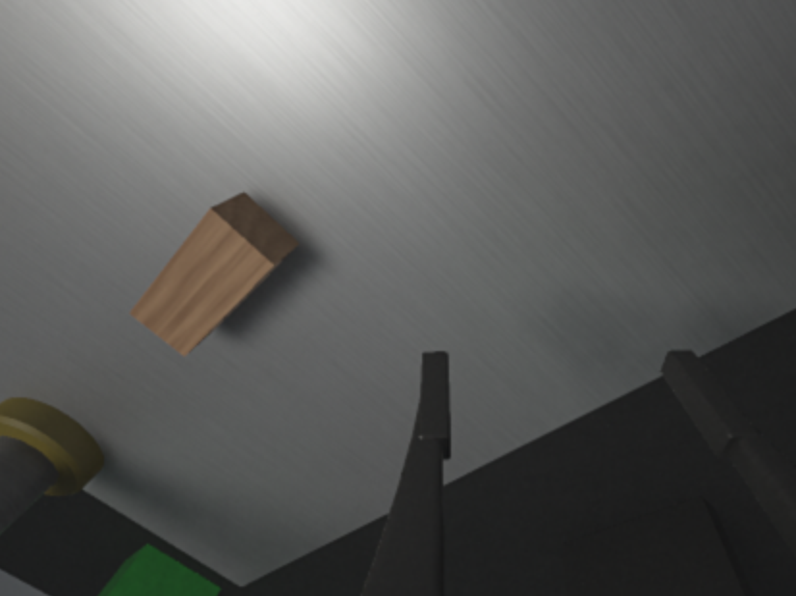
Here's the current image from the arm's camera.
**Tell me the sideways distance I'd have to cover to line up with the block.**
14.3 cm to the left

**Fingertip proximity: pixel (588,4) or pixel (573,396)?**
pixel (573,396)

**Does reaching pixel (353,290) mean moving the hand left or right?**
left

**Guess how far the block is from the lens.**
18.1 cm

